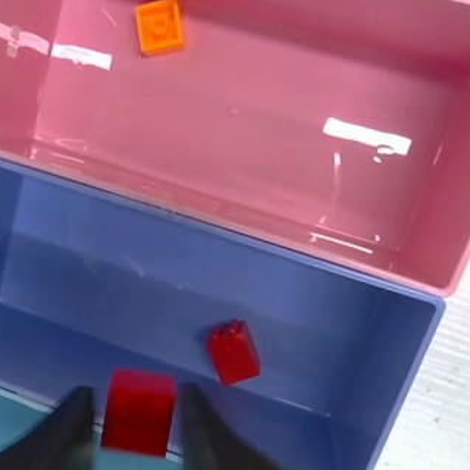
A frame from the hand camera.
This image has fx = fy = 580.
If a cord tied at the lens exactly reached the orange lego at [159, 27], would it be too short for the red lego at [138, 410]? Answer in JSON.
Answer: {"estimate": "no"}
Suppose both were swapped for identical balls at the same spots. Which ball would appear larger, the orange lego at [159, 27] or the red lego at [138, 410]? Answer in JSON.
Answer: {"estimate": "the red lego"}
Would the part of the dark blue bin at [81, 295] be in the half of this photo touching the neighbouring image if the neighbour went on the left? Answer in JSON.
Answer: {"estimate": "yes"}
